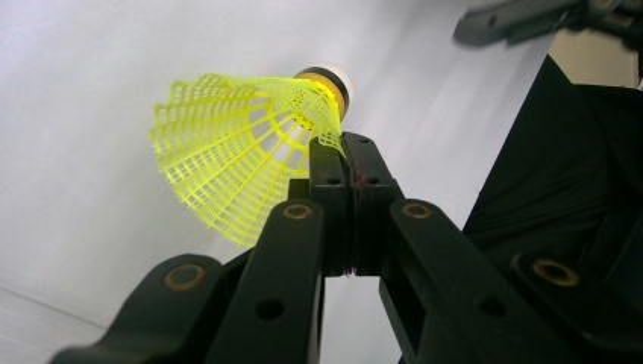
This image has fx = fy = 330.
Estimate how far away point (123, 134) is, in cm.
15.9
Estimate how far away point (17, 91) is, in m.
0.147
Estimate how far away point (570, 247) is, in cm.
28.6
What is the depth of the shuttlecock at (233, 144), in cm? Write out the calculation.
Actual span ≈ 7.7 cm
Edge pixels: (179, 196), (315, 67)
Span in pixels = √((315 - 179)² + (196 - 67)²) = 187 px
Distance = focal length · actual span / span in pixels = 330 · 7.7 / 187 = 13.6 cm
